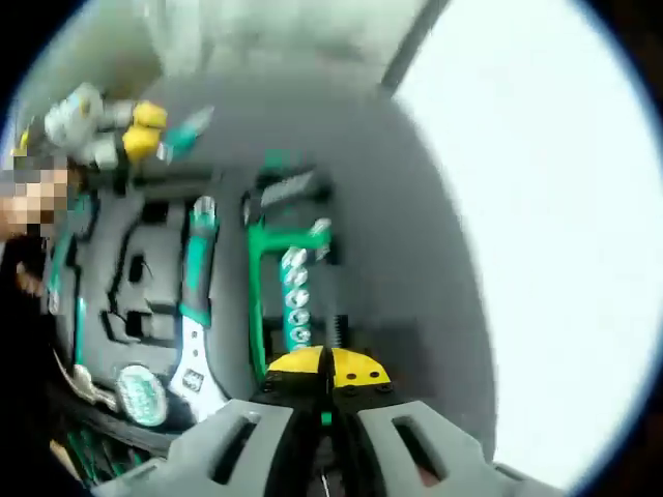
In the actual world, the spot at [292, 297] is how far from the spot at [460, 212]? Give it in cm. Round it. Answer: roughly 34 centimeters
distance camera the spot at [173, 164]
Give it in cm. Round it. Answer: Close to 19 centimeters.
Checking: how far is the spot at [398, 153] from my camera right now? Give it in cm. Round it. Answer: About 36 centimeters from the camera.
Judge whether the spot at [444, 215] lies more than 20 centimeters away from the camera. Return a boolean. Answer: true
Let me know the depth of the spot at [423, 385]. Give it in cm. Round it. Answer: It's about 19 centimeters away.
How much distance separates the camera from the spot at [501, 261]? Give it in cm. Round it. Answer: 29 centimeters from the camera.
